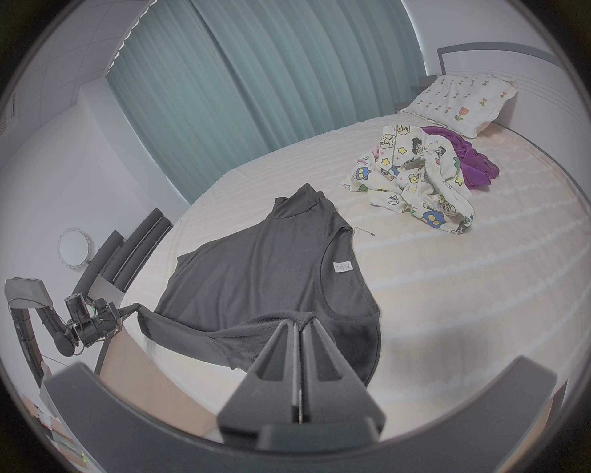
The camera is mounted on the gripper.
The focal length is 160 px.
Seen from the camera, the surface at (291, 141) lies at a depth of 143.5 cm.
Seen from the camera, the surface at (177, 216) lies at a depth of 213.4 cm.
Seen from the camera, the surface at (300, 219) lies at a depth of 40.4 cm.
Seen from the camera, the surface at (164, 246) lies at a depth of 76.1 cm.
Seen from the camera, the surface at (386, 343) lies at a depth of 16.2 cm.
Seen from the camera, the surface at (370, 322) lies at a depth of 18.4 cm.
